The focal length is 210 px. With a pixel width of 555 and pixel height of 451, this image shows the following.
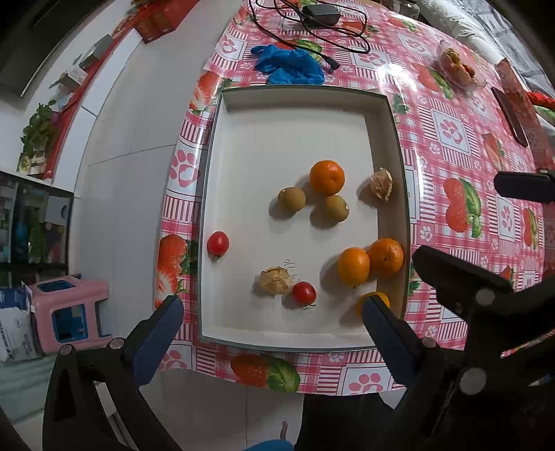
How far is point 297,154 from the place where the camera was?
0.753 feet

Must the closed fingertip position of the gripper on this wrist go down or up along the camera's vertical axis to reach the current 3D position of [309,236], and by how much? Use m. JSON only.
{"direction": "up", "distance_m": 0.035}

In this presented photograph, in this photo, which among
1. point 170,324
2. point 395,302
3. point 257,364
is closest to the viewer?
point 170,324

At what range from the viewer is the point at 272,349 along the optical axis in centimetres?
18.6

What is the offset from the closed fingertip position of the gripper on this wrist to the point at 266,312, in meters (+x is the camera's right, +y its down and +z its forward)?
(-0.006, 0.046, 0.087)

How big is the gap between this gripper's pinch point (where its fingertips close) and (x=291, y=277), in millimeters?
89

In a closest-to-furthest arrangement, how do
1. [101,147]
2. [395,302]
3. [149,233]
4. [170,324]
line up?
[170,324] < [395,302] < [149,233] < [101,147]

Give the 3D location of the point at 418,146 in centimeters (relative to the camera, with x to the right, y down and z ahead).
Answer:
(19.2, -12.0, 21.5)

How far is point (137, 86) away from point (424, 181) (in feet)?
5.26

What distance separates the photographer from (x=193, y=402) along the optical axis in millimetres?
740

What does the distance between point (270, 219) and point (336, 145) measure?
0.12 meters

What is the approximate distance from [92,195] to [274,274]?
129.2 centimetres

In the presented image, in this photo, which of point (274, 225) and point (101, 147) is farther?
point (101, 147)

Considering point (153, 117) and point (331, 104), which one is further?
point (153, 117)

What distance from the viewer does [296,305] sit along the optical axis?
8.47 inches

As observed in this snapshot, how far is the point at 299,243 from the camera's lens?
220 mm

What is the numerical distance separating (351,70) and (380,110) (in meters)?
0.09

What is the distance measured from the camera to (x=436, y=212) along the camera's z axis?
20.6cm

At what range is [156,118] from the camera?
2.901ft

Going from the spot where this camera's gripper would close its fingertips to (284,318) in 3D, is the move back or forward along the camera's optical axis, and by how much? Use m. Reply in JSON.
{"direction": "forward", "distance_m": 0.085}

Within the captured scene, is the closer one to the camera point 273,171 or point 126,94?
point 273,171

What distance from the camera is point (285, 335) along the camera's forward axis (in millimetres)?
212

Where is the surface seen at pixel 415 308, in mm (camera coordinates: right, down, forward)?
(168, 85, 200)

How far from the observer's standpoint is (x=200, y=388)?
2.438 ft

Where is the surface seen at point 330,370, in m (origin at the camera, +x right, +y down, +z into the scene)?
(0.066, 0.154, 0.205)

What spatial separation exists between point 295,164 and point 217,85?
0.17 m

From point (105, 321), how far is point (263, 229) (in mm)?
1180
